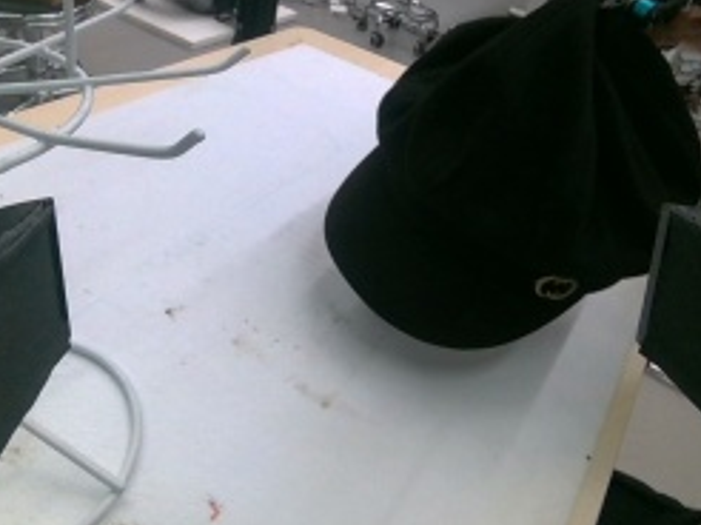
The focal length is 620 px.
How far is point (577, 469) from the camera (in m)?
0.355
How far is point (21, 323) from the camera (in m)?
0.077
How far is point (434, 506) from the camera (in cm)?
32.0
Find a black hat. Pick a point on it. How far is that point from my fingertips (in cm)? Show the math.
Where the fingertips would meet: pixel (347, 229), depth ≈ 11.2 cm
Black hat: pixel (494, 215), depth ≈ 34.7 cm
Forward = object depth - fingertip depth = 34.7 - 11.2 = 23.5 cm
Right of the fingertips ≈ 10.6 cm
Down from the fingertips ≈ 0.6 cm
Total distance = √(forward² + right² + down²) = √(23.5² + 10.6² + 0.6²) = 25.8 cm
